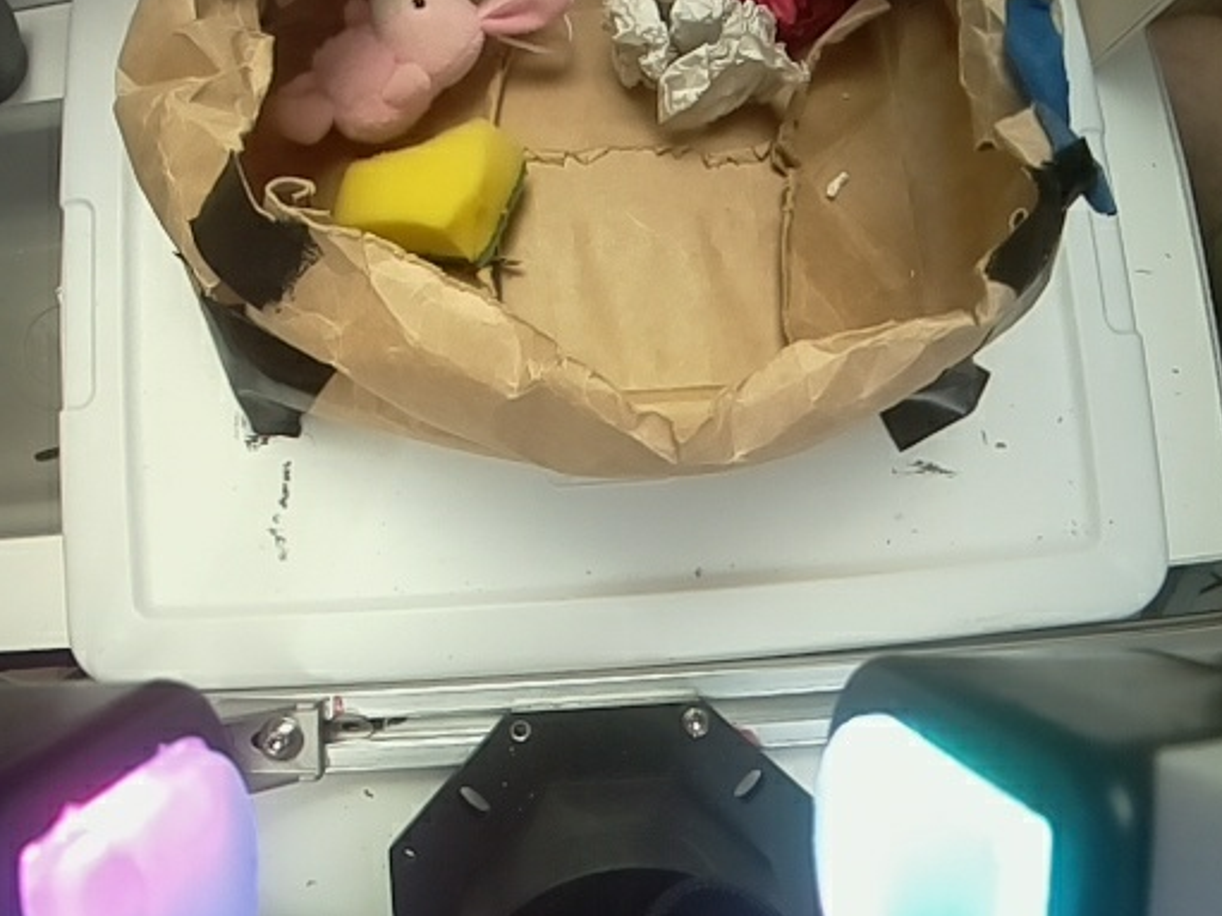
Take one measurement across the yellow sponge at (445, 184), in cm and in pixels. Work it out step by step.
Physical size ≈ 4.9 cm
Edge pixels: (374, 157), (512, 211)
Apparent size = √((512 - 374)² + (211 - 157)²) = 148 px
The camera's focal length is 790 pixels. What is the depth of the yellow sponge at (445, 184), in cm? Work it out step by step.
Distance from the camera = focal length × physical size / apparent size = 790 × 4.9 / 148 = 26.2 cm
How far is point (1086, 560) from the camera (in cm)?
26.8
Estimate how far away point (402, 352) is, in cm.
17.2
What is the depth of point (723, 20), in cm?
24.9
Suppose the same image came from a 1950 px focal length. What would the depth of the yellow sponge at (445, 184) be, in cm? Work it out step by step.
Distance from the camera = focal length × physical size / apparent size = 1950 × 4.9 / 148 = 64.6 cm
